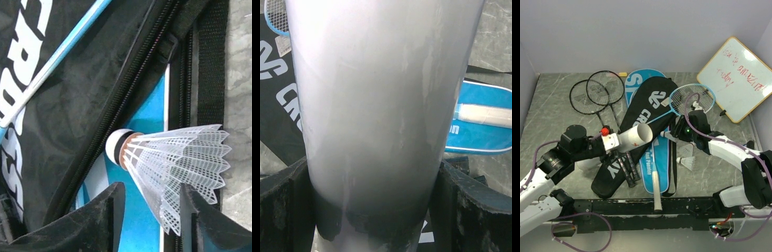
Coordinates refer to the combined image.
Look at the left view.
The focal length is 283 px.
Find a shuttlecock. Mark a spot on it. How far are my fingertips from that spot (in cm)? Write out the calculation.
Where the fingertips would meet: at (152, 189), depth ≈ 14.9 cm
Shuttlecock: at (175, 165), depth ≈ 14.7 cm
Ahead = object depth - fingertip depth = 14.7 - 14.9 = -0.2 cm
Right of the fingertips ≈ 1.2 cm
Down from the fingertips ≈ -1.3 cm
Total distance = √(ahead² + right² + down²) = √((-0.2)² + 1.2² + (-1.3)²) = 1.8 cm
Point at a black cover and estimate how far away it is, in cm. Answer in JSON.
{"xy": [32, 77], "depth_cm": 22.6}
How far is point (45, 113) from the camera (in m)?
0.225
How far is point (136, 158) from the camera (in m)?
0.169
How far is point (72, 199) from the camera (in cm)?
22.6
